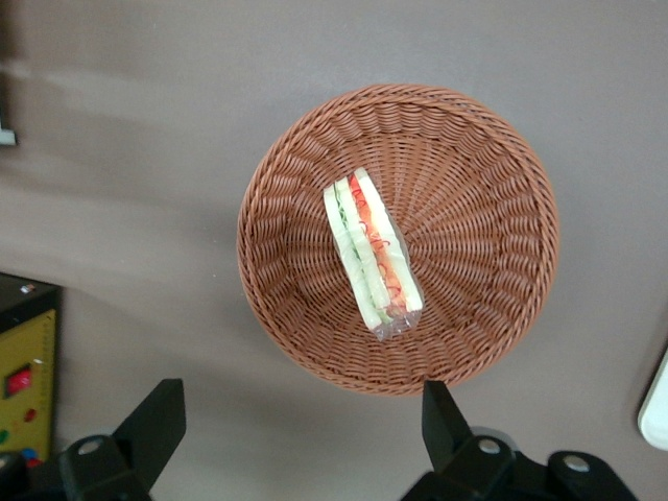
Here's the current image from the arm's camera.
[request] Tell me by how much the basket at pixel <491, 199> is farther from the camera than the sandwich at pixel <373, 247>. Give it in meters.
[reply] roughly 0.063 meters
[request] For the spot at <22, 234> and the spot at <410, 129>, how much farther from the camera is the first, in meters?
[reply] roughly 0.065 meters
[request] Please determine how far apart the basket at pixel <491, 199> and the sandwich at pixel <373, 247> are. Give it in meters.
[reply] roughly 0.146 meters
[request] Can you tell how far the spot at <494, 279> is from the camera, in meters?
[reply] roughly 0.414 meters
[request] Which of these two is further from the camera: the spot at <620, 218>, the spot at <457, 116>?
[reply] the spot at <620, 218>
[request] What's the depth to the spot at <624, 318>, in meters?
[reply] roughly 0.432 meters
